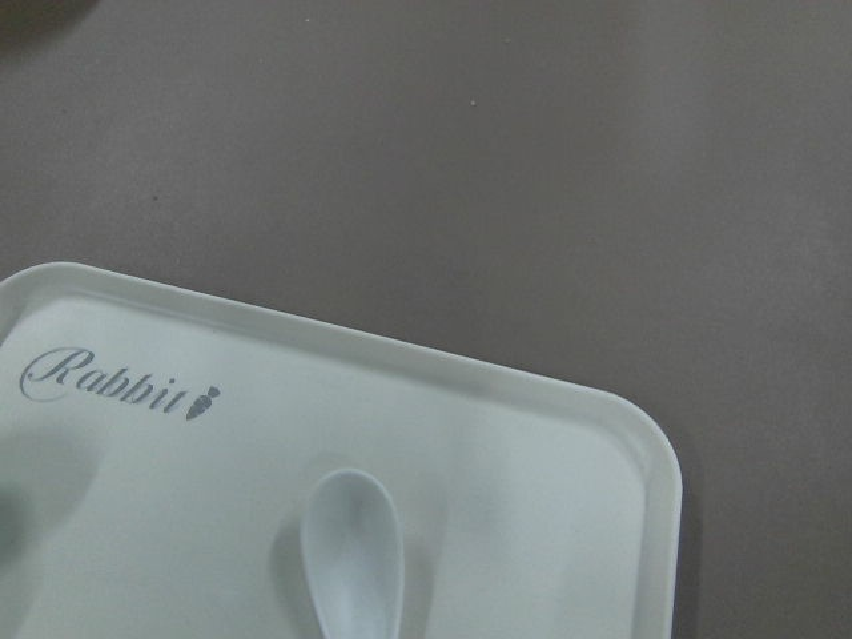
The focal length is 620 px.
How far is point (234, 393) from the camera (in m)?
0.266
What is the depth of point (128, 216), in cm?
31.3
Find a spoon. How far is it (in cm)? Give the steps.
Location: (350, 538)
Opposite edges: (302, 553), (402, 553)
Apparent span = 402 - 302 = 100 px
Actual span ≈ 3.8 cm
Distance = focal length × actual span / apparent span = 620 × 3.8 / 100 = 23.6 cm
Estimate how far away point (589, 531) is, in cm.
23.8
